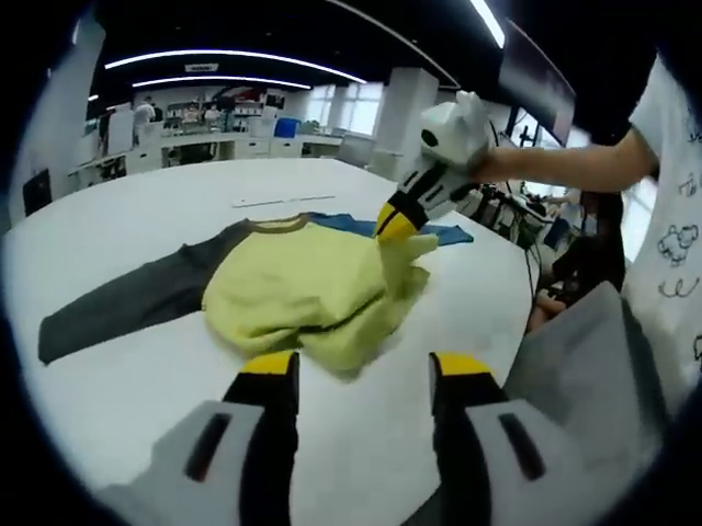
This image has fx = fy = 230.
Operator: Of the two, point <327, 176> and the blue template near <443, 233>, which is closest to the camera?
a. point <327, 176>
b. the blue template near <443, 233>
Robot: b. the blue template near <443, 233>
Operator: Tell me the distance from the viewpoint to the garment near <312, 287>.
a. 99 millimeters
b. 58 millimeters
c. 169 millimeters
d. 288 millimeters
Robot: d. 288 millimeters
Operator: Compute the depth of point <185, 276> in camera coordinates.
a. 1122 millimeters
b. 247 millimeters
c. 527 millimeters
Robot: b. 247 millimeters
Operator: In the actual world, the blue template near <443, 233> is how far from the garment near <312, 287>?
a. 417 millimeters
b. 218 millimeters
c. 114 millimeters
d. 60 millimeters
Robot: a. 417 millimeters
